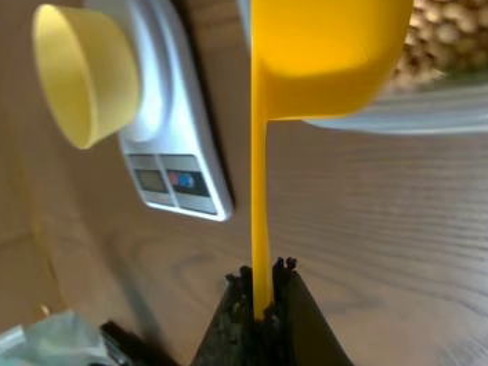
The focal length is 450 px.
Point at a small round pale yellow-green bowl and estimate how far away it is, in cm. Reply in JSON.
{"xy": [89, 78], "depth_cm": 32.0}
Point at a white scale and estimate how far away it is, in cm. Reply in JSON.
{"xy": [166, 142], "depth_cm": 38.9}
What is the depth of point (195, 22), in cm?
34.6
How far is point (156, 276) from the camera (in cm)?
56.0
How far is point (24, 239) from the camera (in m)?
1.058
